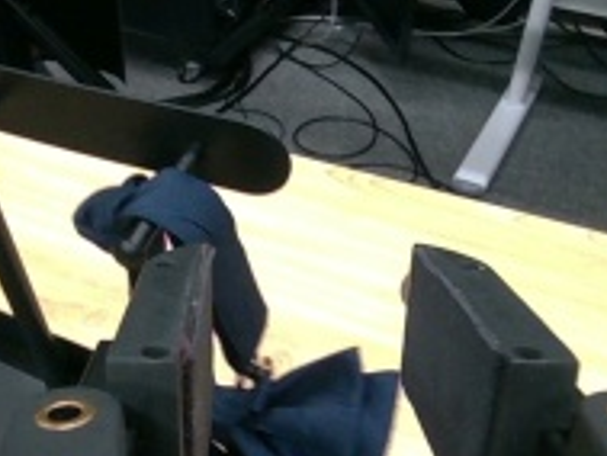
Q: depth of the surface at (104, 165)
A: approximately 18.7 in
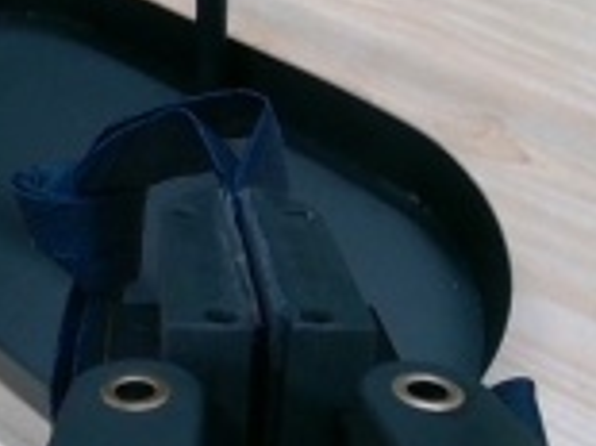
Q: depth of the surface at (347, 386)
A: approximately 3.2 in
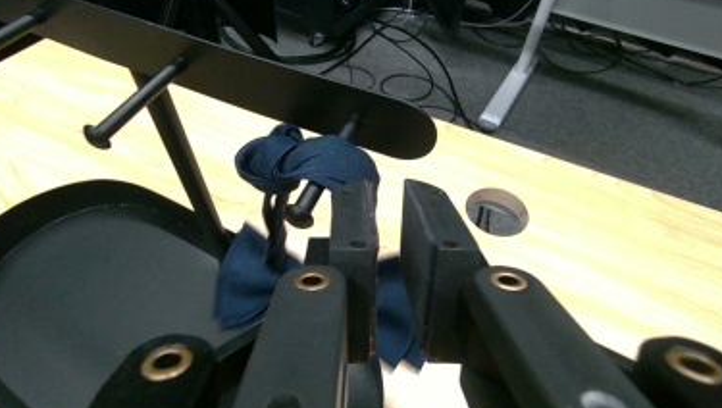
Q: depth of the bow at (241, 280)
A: approximately 10.6 in
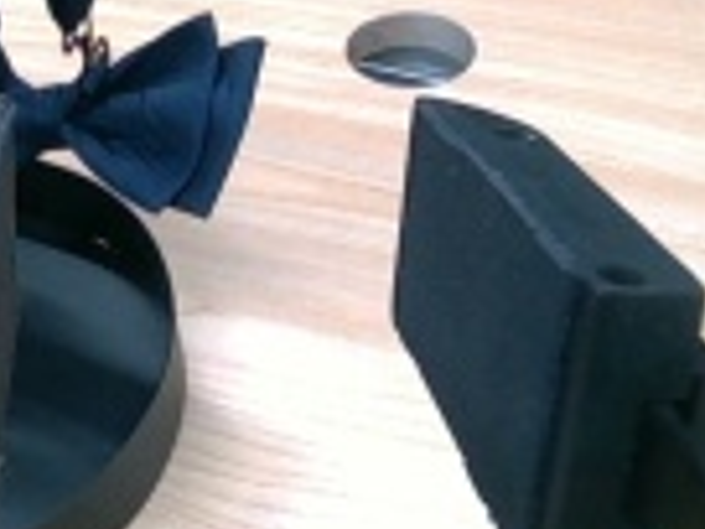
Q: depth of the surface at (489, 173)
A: approximately 3.6 in
